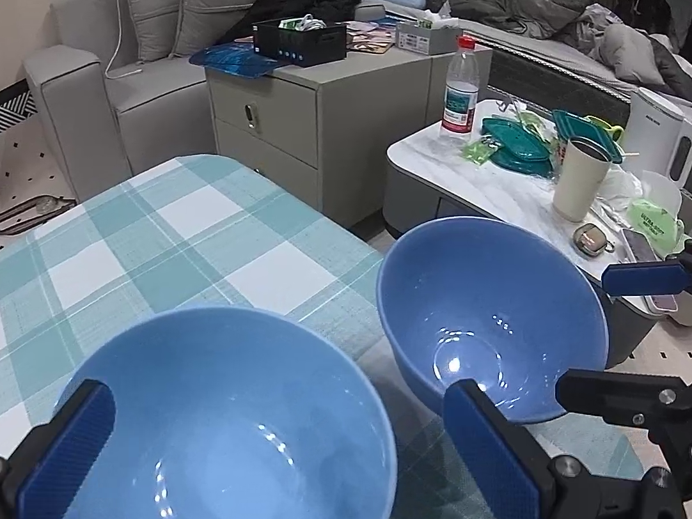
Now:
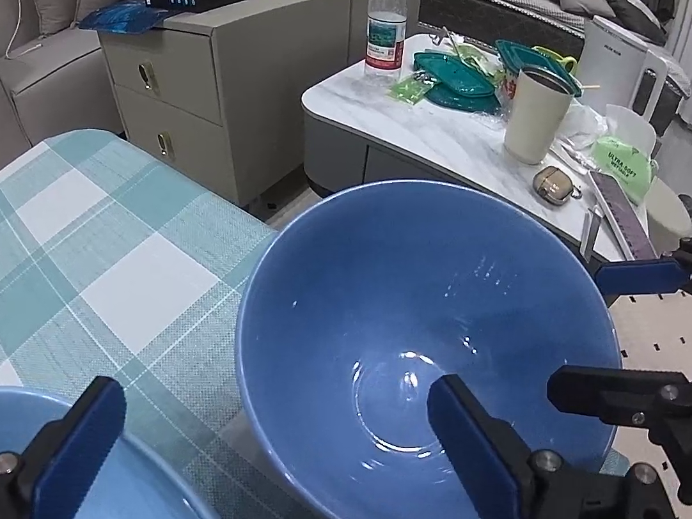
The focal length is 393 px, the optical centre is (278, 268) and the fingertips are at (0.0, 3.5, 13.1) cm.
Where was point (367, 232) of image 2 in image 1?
[445, 255]
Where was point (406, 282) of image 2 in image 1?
[468, 295]
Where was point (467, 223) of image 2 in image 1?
[518, 257]
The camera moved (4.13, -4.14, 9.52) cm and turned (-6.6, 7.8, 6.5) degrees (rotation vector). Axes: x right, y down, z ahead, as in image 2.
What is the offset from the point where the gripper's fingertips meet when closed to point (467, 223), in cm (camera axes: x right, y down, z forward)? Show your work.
Same point in image 1: (518, 257)
Lens distortion: too large to triangulate
Depth ≈ 17.8 cm
Right of the camera ≈ 9.4 cm
Down from the camera ≈ -2.2 cm
From the fingertips = (right, down, depth) - fingertips = (9.4, -2.2, 17.8) - (0.0, 3.5, 13.1) = (9.4, -5.7, 4.7) cm
Would closing now pinch that exact spot? no
